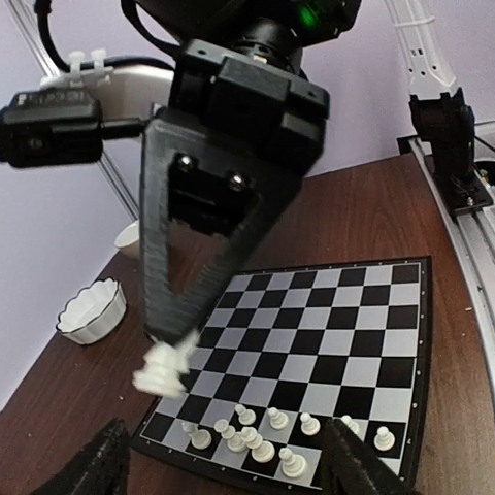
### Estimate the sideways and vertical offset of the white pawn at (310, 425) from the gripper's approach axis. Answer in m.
Shift 0.069 m right and 0.143 m down.

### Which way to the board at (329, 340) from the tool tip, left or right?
Easy: right.

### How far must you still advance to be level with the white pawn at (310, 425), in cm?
Around 11.3 cm forward.

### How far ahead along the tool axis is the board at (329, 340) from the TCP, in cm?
Roughly 20.2 cm ahead of the tips.

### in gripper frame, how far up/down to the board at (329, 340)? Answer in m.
Move the gripper 0.123 m down.

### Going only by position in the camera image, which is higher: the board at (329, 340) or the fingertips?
In the camera image, the board at (329, 340) appears higher than the fingertips.

